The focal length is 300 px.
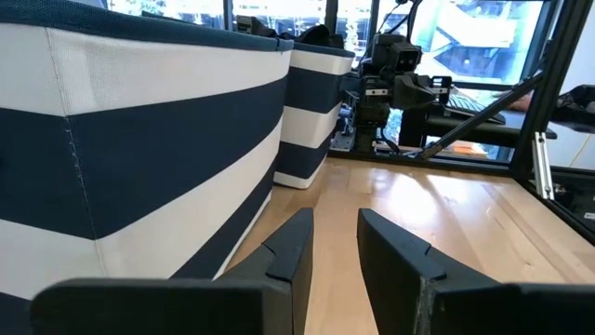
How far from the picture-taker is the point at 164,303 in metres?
0.035

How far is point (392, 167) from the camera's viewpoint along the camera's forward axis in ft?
2.556

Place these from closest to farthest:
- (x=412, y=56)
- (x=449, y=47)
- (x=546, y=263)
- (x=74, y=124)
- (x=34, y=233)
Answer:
1. (x=74, y=124)
2. (x=34, y=233)
3. (x=546, y=263)
4. (x=412, y=56)
5. (x=449, y=47)

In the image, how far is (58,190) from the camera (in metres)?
0.140

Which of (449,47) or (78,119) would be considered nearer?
(78,119)

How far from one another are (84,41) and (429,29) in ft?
10.560

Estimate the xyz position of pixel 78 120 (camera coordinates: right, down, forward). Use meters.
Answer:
(-0.093, -0.021, 0.124)

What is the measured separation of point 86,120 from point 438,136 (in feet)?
3.478

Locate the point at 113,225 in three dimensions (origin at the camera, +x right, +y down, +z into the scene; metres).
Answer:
(-0.099, 0.029, 0.159)

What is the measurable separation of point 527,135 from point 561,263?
362mm

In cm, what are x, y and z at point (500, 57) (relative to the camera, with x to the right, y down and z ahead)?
(185.2, -104.5, 275.2)

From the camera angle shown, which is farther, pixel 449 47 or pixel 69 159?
pixel 449 47

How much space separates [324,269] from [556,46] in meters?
0.649

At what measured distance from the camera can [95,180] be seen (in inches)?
5.51

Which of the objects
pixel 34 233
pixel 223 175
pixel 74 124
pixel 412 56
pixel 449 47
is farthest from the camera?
pixel 449 47

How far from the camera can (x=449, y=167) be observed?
0.769 m

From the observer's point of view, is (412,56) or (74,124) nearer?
(74,124)

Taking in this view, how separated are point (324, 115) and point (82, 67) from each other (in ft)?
1.429

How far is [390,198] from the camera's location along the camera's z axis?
59.8cm

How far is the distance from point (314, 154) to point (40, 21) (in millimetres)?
478

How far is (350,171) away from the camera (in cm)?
72.7

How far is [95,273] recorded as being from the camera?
16.4 cm

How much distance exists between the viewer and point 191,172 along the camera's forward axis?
0.213 metres
